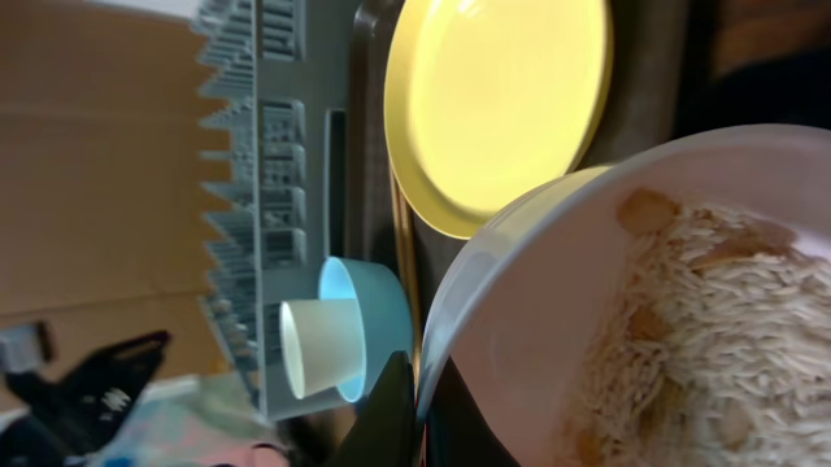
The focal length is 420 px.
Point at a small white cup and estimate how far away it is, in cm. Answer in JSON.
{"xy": [321, 326], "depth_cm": 31.7}
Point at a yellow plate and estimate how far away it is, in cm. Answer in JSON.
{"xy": [500, 65], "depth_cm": 24.4}
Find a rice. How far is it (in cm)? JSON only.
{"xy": [703, 393], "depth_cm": 13.5}
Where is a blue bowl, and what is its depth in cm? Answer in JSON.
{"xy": [361, 280], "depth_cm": 32.4}
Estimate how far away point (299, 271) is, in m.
0.406
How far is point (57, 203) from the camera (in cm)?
82.5
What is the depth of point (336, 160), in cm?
40.5
